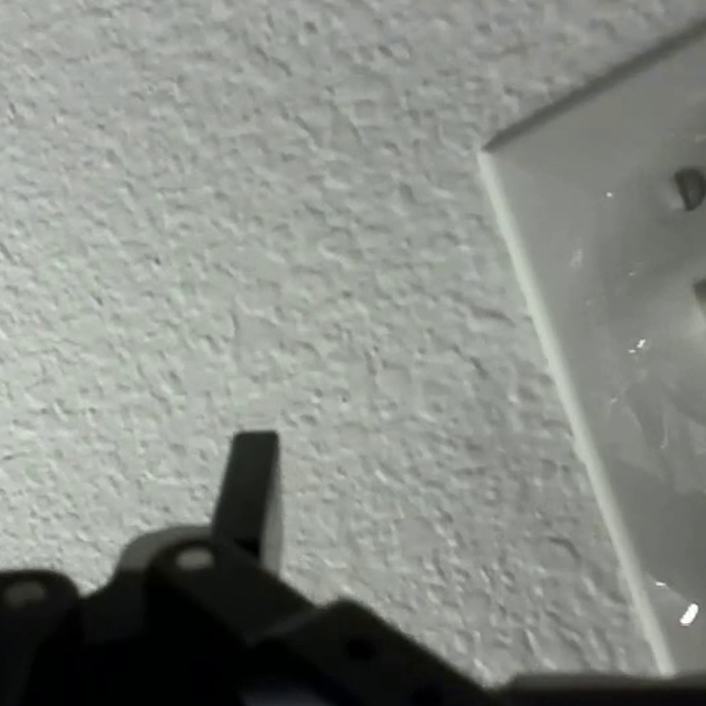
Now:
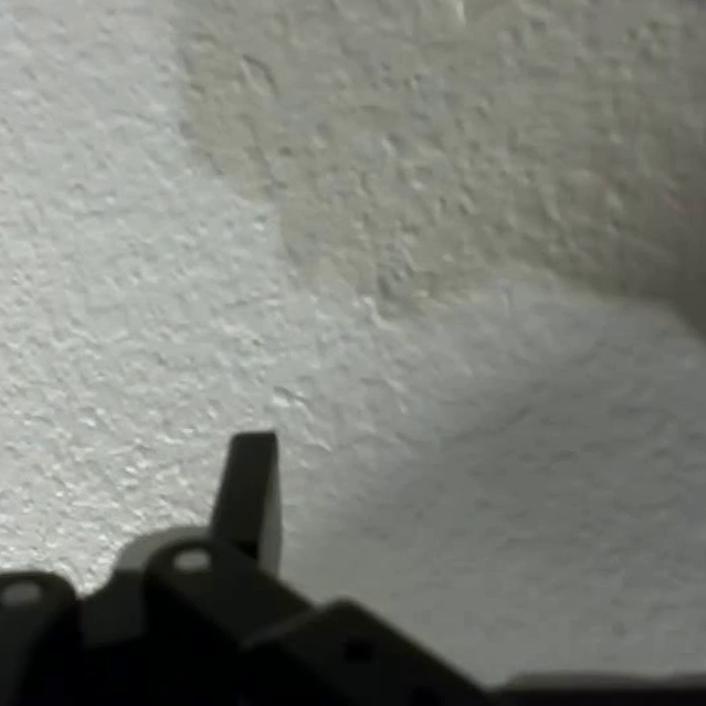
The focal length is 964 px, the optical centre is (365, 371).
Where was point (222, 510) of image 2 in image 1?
on the gripper
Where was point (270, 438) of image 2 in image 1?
on the gripper
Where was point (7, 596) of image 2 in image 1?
on the gripper
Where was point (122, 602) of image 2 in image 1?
on the gripper
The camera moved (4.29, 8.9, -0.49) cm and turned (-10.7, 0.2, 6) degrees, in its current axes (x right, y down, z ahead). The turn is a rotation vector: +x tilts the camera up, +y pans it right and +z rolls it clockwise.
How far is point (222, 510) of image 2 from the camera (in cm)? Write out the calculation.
In image 1: it moves with the camera, so can't triangulate
Estimated depth: about 12.8 cm
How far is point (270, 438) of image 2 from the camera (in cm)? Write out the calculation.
In image 1: it moves with the camera, so can't triangulate
Estimated depth: about 15.1 cm
